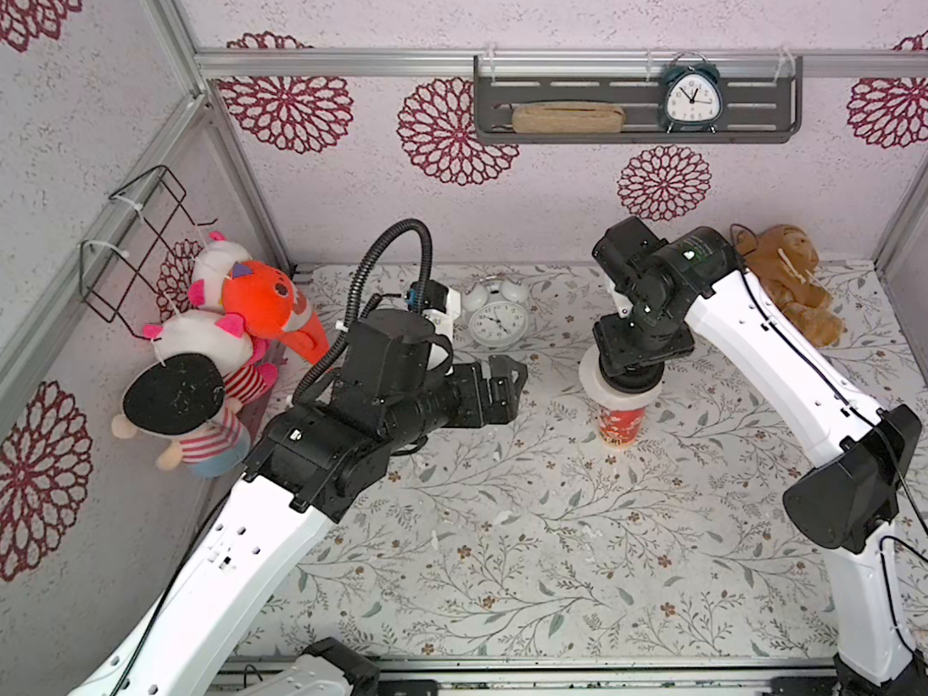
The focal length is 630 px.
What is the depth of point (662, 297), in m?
0.590
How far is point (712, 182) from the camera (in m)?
1.151
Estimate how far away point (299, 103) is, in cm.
101.3
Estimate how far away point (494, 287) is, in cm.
105.1
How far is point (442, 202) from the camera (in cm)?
117.0
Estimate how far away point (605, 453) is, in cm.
97.9
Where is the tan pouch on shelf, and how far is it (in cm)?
(530, 119), 90.1 cm
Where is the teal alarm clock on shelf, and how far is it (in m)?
(692, 97), 0.914 m
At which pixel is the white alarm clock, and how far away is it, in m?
(499, 308), 1.051 m
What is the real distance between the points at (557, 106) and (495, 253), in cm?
40.6
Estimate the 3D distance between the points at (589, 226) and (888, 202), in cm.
55.9
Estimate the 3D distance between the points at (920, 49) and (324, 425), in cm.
99.7
